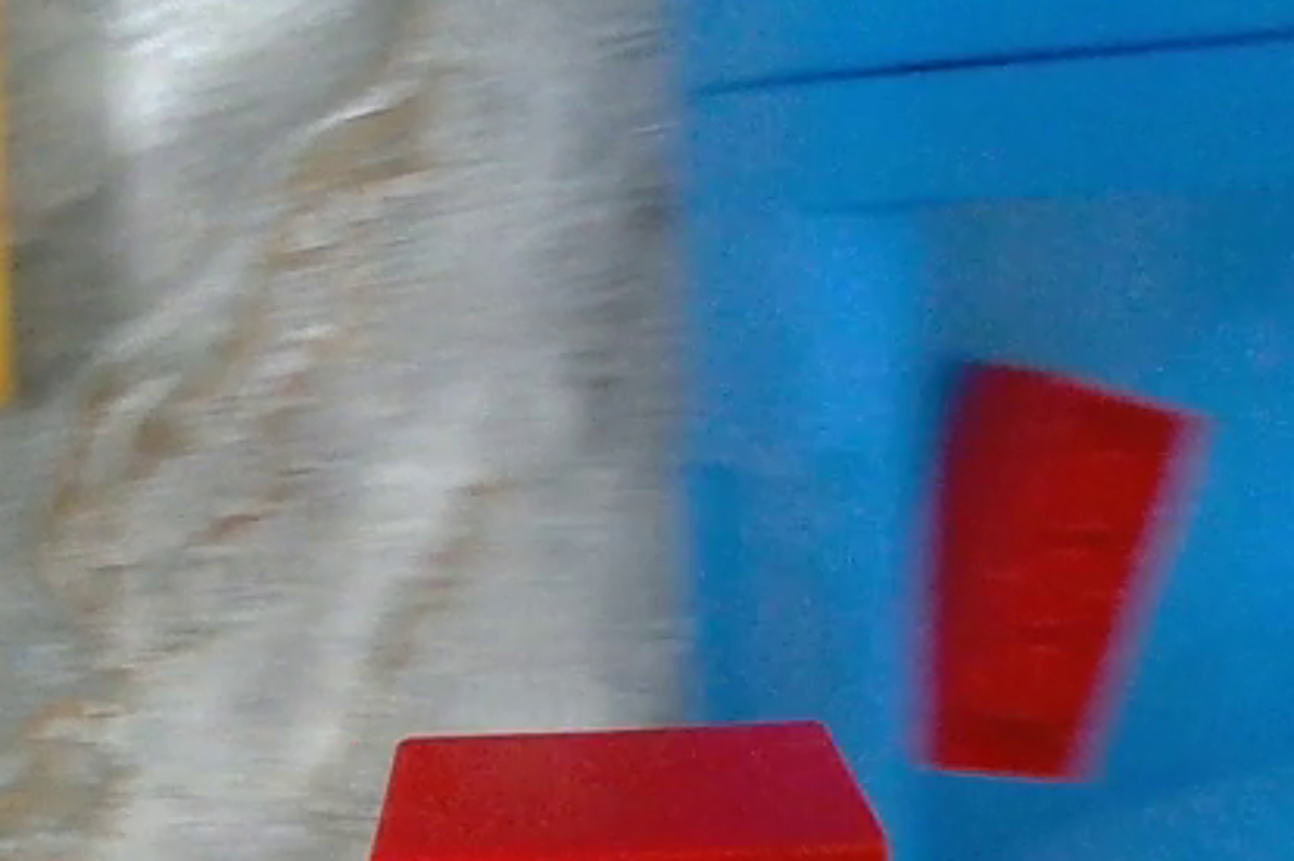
> Does a leftward nudge carry the red plastic brick at x=1061, y=466 away from the centre or toward the centre of the image?
A) away from the centre
B) toward the centre
B)
> Suppose the red plastic brick at x=1061, y=466 gets bumped rightward in the photo. Does that move it toward the centre?
A) yes
B) no
B)
